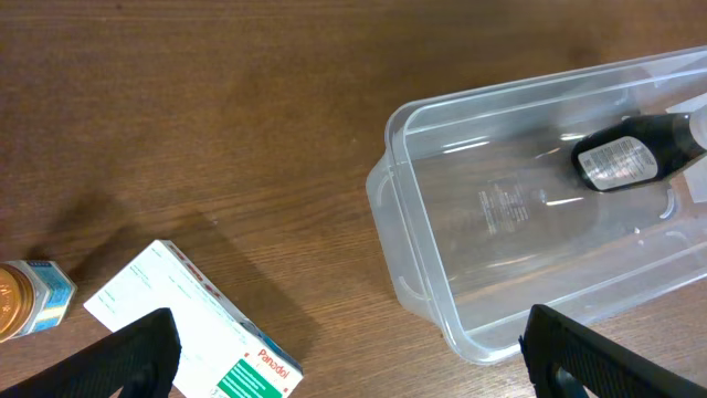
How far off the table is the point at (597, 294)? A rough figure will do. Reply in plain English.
It's 7 cm up.
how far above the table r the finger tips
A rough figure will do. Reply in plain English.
I'd estimate 16 cm.
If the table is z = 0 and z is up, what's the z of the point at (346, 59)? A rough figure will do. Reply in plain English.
It's 0 cm up.
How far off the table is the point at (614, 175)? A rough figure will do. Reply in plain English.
Its height is 4 cm.
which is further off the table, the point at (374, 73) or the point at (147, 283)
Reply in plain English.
It's the point at (147, 283).
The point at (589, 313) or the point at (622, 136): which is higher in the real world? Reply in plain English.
The point at (589, 313) is higher.
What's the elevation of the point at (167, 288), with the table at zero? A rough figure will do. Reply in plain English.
Its height is 3 cm.
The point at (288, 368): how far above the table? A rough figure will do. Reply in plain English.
It's 3 cm up.
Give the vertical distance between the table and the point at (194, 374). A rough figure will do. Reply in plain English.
It's 3 cm up.
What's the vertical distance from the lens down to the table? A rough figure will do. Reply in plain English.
The camera is at 26 cm.
